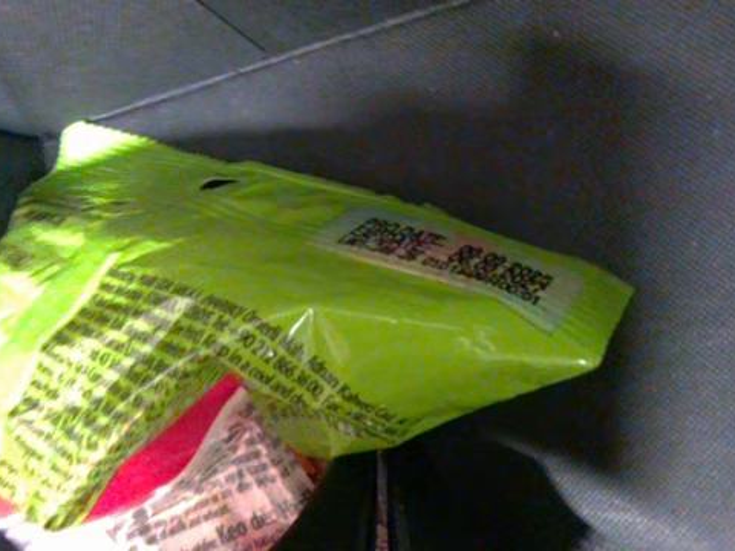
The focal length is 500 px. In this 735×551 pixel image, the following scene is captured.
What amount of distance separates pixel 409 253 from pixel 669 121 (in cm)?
5.6

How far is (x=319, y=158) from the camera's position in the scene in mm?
116

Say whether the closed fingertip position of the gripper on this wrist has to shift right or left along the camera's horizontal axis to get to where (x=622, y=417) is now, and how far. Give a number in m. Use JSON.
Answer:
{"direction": "right", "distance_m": 0.050}

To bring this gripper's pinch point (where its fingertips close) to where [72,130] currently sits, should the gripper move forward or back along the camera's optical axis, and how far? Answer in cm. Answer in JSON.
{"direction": "forward", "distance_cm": 4.2}

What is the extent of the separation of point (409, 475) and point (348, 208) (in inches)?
2.01

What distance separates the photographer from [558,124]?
98mm

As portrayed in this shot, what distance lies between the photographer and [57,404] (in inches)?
3.35

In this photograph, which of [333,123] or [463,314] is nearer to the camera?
[463,314]

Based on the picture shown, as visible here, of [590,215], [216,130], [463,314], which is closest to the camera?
[463,314]

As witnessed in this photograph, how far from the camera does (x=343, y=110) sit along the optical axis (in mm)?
113

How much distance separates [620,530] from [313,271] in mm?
81

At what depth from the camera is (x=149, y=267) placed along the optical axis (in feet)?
0.29

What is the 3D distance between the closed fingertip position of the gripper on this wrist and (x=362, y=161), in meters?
0.06

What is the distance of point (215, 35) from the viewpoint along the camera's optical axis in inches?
4.17

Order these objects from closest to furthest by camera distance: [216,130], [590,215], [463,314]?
1. [463,314]
2. [590,215]
3. [216,130]

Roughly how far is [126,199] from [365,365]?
0.07 m

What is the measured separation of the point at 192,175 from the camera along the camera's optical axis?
118 mm

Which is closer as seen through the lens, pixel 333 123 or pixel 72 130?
pixel 333 123

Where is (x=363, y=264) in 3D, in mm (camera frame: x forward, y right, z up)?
(85, -1, 2)

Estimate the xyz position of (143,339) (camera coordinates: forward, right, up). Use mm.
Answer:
(82, -37, -10)

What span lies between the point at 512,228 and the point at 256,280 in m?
0.05

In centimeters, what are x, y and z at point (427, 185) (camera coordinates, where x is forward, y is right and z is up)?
(10.8, 1.3, 1.9)

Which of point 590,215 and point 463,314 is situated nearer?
point 463,314

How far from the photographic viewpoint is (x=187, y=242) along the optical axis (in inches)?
3.59

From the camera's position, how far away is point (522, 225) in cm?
10.2

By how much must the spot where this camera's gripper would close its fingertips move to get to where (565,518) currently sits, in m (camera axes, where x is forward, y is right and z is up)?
(0.007, 0.040, -0.017)

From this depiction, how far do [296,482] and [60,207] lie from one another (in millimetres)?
83
